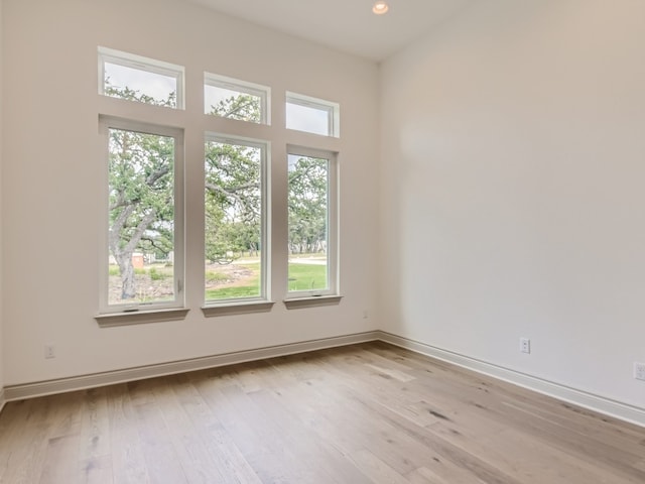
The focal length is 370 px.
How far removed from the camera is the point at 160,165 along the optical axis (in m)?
3.31

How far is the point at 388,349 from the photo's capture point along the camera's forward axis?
13.4 feet

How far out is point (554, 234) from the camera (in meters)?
2.78

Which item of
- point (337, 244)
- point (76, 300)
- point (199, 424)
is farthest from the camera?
point (337, 244)

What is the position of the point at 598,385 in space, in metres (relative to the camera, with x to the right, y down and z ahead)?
(1.88, 0.98, 2.54)

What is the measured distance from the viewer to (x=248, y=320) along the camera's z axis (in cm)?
363

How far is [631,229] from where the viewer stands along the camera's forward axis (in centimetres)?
240

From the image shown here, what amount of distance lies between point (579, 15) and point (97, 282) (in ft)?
13.5

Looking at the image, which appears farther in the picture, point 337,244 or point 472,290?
point 337,244

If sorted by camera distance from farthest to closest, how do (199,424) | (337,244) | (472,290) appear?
(337,244) > (472,290) > (199,424)

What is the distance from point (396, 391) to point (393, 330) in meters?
1.44

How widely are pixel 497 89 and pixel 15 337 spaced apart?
425cm

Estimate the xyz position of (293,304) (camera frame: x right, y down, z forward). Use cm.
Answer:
(-30, 64, 388)

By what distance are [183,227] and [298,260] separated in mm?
1250

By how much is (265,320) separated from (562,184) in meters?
2.80

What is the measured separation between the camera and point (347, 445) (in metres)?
2.09

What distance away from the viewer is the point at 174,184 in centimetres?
335

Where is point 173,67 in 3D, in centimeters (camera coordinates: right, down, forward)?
(-131, -154, 329)

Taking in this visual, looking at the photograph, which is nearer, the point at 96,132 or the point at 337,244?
the point at 96,132

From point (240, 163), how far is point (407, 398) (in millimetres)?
2589

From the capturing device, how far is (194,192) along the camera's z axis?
132 inches

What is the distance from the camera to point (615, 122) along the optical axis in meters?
2.48

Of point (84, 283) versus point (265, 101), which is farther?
point (265, 101)
